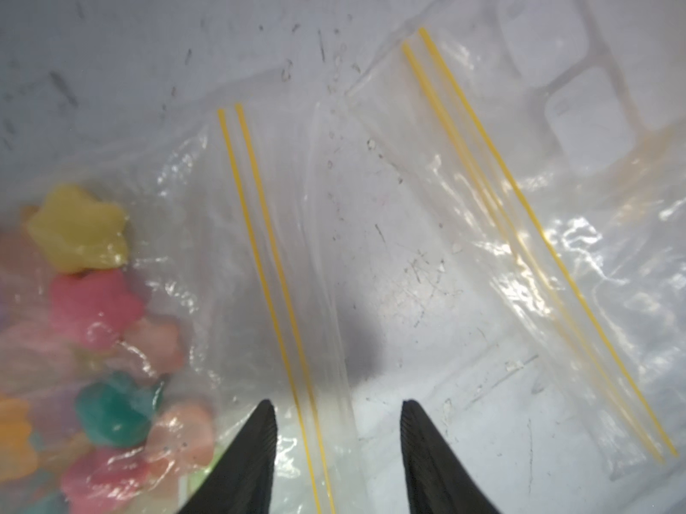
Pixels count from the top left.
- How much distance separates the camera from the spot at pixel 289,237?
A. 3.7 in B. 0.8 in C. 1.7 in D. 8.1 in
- A. 3.7 in
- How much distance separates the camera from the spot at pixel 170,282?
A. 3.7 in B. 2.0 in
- A. 3.7 in
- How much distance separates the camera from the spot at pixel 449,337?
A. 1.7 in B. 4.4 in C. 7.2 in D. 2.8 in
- B. 4.4 in
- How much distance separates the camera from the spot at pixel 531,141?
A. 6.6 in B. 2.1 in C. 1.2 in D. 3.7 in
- D. 3.7 in
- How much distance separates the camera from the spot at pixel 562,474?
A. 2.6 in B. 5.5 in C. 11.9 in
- B. 5.5 in
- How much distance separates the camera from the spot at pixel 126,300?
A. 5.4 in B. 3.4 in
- B. 3.4 in
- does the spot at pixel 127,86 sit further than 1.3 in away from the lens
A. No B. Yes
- B. Yes
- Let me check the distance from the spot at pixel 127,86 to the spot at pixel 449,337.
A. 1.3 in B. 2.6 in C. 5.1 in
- C. 5.1 in
